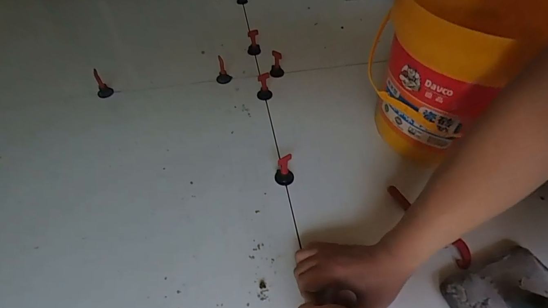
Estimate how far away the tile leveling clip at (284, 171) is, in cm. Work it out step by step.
Opposite edges: (282, 156), (285, 186)
Actual size: about 4.8 cm
Size in pixels = sqrt((285 - 282)^2 + (186 - 156)^2) = 30 px
Focal length: about 320 px
Distance from the camera = focal length * actual size / size in pixels = 320 * 4.8 / 30 = 51.2 cm
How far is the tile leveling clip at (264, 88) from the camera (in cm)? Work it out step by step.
Opposite edges: (261, 74), (265, 100)
Actual size: about 5.5 cm
Size in pixels = sqrt((265 - 261)^2 + (100 - 74)^2) = 26 px
Distance from the camera = focal length * actual size / size in pixels = 320 * 5.5 / 26 = 67.7 cm
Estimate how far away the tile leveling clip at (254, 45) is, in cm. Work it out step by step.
Opposite edges: (254, 29), (254, 55)
Actual size: about 6.2 cm
Size in pixels = 55 - 29 = 26 px
Distance from the camera = focal length * actual size / size in pixels = 320 * 6.2 / 26 = 76.3 cm
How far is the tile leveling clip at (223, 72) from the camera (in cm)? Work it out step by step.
Opposite edges: (217, 56), (231, 80)
Actual size: about 6.0 cm
Size in pixels = sqrt((231 - 217)^2 + (80 - 56)^2) = 28 px
Distance from the camera = focal length * actual size / size in pixels = 320 * 6.0 / 28 = 68.6 cm
